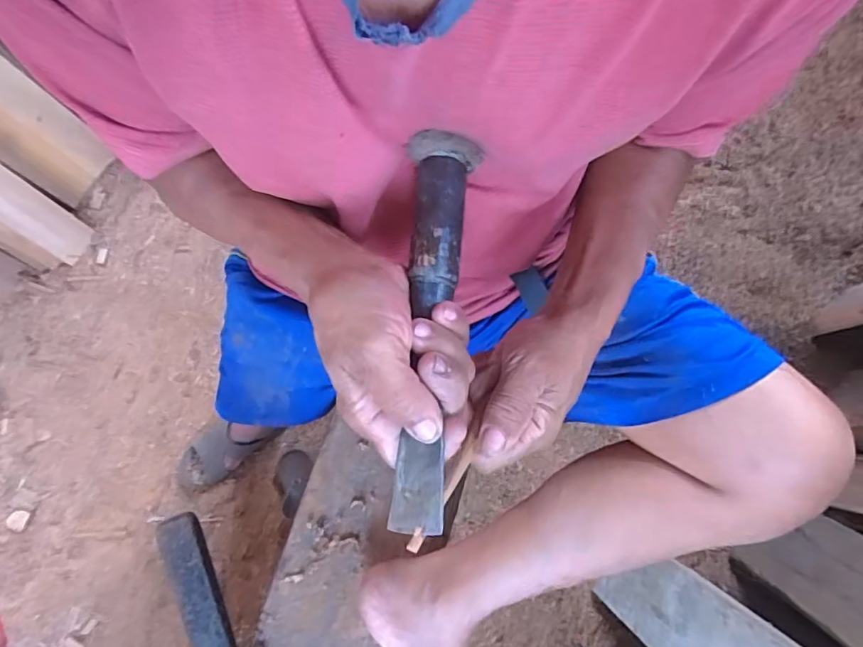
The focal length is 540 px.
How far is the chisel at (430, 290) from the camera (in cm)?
32.5
